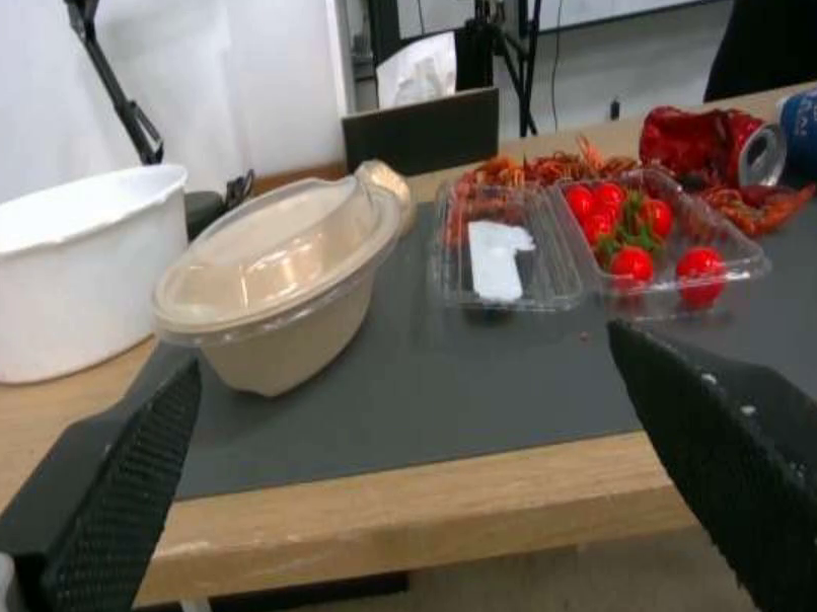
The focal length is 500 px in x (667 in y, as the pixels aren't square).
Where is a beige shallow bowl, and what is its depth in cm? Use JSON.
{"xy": [268, 290], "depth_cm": 28.4}
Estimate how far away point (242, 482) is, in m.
0.267
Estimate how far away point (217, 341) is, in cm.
26.4
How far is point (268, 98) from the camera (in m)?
0.765
